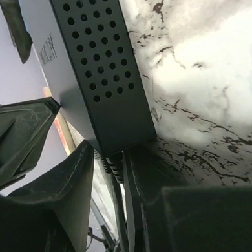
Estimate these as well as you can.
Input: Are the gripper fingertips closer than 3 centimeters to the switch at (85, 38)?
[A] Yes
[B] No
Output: [B]
